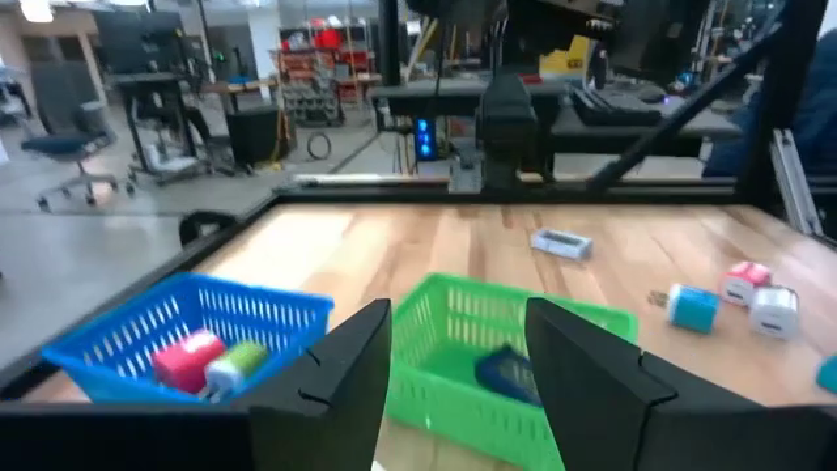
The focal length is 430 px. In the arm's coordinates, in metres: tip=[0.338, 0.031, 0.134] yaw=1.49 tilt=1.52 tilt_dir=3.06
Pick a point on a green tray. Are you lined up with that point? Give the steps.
Green tray: at (457, 326)
Spot straight below the gripper: below the picture
Error right in the picture ≈ 0.012 m
Error up in the picture ≈ 0.191 m
Picture right, in the arm's axes = (cos(yaw), sin(yaw)) = (cos(1.49), sin(1.49)) = (0.081, 0.997)
Picture up, in the arm's axes = (-sin(yaw), cos(yaw)) = (-0.997, 0.081)
Move = error right × picture right + error up × picture up = 0.012 × (0.081, 0.997) + 0.191 × (-0.997, 0.081) = (-0.189, 0.027) m
Goal = tip + move = (0.338, 0.031) + (-0.189, 0.027) = (0.149, 0.058) m
Distance to move = √((-0.189)² + 0.027²) = 0.191 m
Lined up (within 0.02 m)? 0.191 ≥ 0.02, so no
